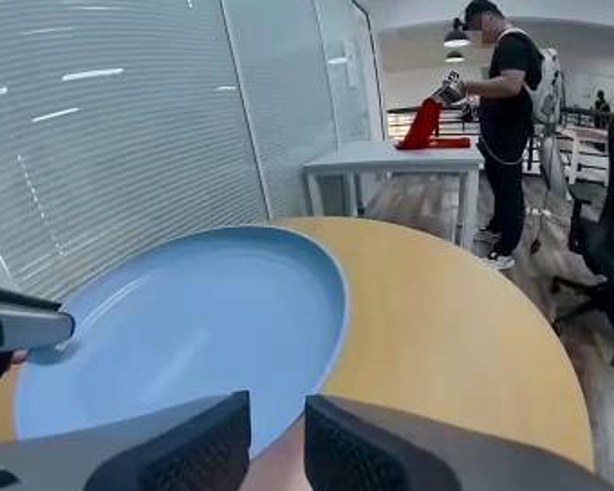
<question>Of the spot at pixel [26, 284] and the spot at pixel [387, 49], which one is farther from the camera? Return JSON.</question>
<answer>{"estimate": "spot at pixel [387, 49]"}</answer>
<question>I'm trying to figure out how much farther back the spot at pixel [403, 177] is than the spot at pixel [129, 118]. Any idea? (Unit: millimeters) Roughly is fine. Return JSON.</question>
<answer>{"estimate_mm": 3464}</answer>
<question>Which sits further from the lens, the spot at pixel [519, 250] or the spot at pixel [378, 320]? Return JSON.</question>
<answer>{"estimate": "spot at pixel [519, 250]"}</answer>
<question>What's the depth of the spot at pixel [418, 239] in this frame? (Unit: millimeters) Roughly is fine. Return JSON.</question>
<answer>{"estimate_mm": 604}</answer>
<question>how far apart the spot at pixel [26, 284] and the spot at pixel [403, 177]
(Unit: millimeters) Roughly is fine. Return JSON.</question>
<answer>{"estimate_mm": 4492}</answer>
